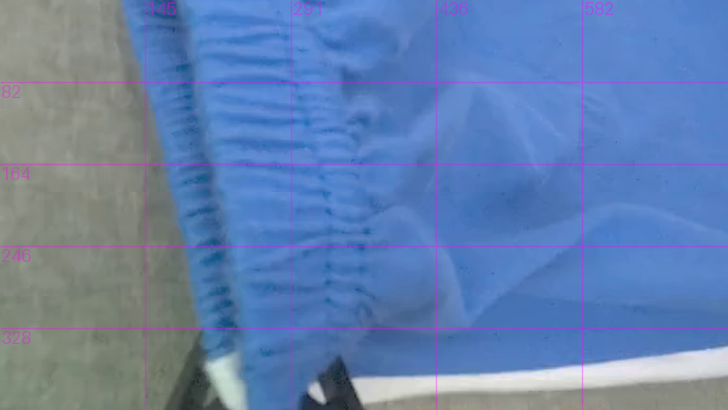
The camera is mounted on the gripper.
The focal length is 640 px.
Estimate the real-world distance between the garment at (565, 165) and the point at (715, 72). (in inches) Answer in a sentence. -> The garment at (565, 165) and the point at (715, 72) sit about 3.9 inches from each other.
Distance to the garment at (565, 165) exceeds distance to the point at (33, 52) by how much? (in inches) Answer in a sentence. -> From the camera, the garment at (565, 165) is more distant than the point at (33, 52) by 2.7 inches.
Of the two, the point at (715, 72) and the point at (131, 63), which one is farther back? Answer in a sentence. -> Between the point at (715, 72) and the point at (131, 63), the object deeper in the scene is the point at (715, 72).
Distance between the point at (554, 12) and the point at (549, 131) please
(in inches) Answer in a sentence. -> The distance of the point at (554, 12) from the point at (549, 131) is about 2.0 inches.
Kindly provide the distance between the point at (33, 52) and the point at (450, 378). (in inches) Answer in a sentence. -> From the point at (33, 52) to the point at (450, 378) it is 3.6 inches.
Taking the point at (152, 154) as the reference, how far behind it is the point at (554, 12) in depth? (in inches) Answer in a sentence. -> The depth of the point at (554, 12) minus the depth of the point at (152, 154) comes out to 3.5 inches.
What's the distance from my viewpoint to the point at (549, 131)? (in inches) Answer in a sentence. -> Along the camera's viewing axis, the point at (549, 131) is 6.3 inches out.
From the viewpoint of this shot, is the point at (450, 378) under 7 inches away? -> Yes
